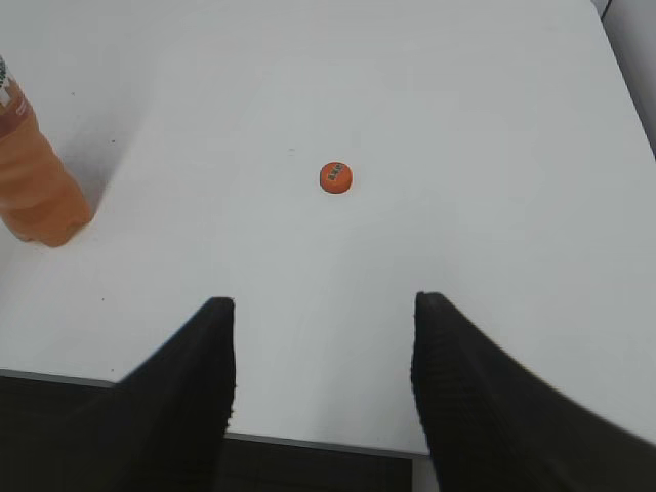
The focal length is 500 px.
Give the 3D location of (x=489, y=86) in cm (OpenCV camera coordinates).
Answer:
(16.3, -14.5, 51.8)

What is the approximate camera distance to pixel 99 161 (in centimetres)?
46.0

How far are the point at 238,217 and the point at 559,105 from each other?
33.3 centimetres

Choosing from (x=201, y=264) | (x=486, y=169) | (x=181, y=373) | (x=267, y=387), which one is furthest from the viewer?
(x=486, y=169)

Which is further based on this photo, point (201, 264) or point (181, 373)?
point (201, 264)

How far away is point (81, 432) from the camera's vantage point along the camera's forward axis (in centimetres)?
6.8

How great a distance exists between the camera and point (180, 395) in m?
0.08

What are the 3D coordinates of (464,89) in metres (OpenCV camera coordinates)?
(0.137, -0.141, 0.516)

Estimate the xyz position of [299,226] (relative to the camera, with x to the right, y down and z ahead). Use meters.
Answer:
(-0.026, -0.002, 0.418)

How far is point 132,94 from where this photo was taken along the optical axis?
0.51 meters

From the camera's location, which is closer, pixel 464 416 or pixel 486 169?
pixel 464 416

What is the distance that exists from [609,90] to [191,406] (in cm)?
55.3

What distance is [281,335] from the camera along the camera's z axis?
362 millimetres

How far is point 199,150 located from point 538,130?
0.32m

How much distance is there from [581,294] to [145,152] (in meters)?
0.39

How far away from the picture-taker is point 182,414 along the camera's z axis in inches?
3.17

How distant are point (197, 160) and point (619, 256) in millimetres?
365

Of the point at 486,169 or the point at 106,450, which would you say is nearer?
the point at 106,450

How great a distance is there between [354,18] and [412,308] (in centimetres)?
37.0

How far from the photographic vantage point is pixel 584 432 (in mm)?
67

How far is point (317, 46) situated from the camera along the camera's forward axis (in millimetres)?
556

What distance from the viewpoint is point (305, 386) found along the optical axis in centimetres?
34.1

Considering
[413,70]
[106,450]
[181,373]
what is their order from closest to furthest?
[106,450]
[181,373]
[413,70]
